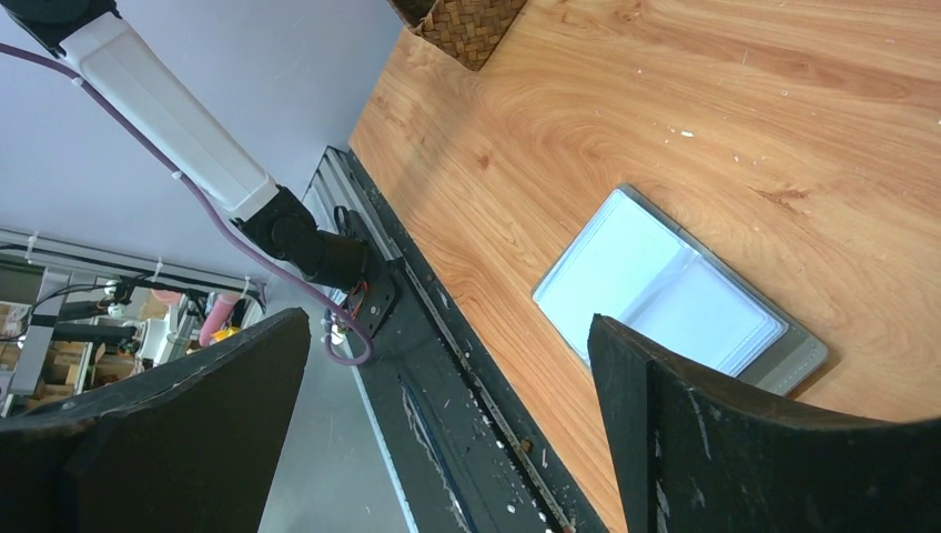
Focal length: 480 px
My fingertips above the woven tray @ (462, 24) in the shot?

no

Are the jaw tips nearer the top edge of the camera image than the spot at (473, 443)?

yes

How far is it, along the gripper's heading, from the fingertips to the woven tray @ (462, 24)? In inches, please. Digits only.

15.2

